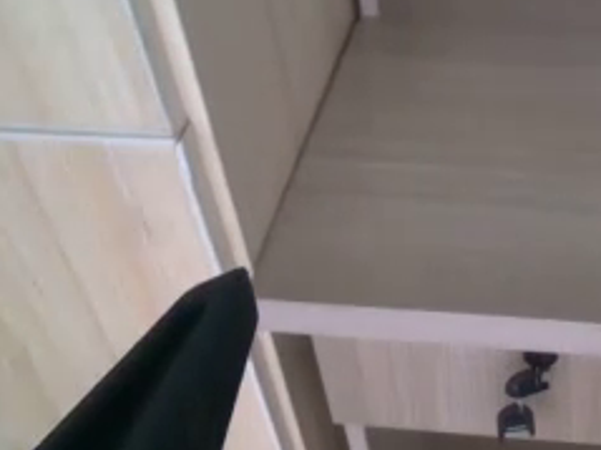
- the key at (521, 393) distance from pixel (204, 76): 25.1 centimeters
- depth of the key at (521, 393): 49.0 centimeters
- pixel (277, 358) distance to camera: 54.3 centimeters
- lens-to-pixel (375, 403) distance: 55.1 centimeters
